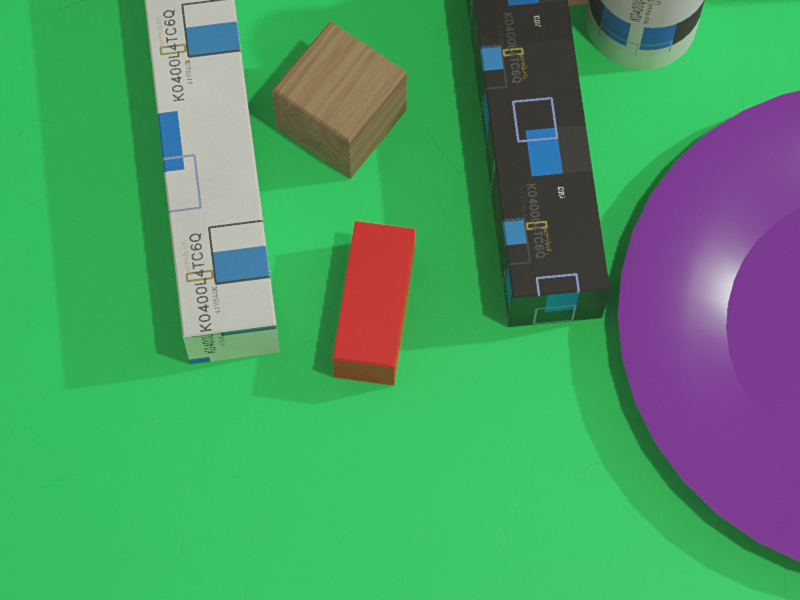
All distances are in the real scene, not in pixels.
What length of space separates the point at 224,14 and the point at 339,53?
57mm

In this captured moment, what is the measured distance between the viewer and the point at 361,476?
974 mm

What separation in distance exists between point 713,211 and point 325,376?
191 millimetres

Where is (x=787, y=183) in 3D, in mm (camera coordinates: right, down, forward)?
(177, -53, 1014)

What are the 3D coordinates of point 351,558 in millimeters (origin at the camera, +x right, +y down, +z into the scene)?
(-21, 112, 962)

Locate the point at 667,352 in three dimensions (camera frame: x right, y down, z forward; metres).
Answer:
(0.118, 0.023, 0.981)

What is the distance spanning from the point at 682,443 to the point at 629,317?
0.06 metres

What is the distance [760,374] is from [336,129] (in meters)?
0.22

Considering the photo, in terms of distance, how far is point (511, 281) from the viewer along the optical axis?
0.96 metres

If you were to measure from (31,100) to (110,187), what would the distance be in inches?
2.31

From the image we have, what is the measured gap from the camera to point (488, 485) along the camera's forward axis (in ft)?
3.19

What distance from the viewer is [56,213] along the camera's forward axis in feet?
3.33

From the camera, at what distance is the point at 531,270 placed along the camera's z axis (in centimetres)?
96.6

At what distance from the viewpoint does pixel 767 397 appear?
3.226 ft

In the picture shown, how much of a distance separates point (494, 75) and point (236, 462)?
0.683ft

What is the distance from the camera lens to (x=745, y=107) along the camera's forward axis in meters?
1.04

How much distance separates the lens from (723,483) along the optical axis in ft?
3.14

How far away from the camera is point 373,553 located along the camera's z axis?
0.96 meters
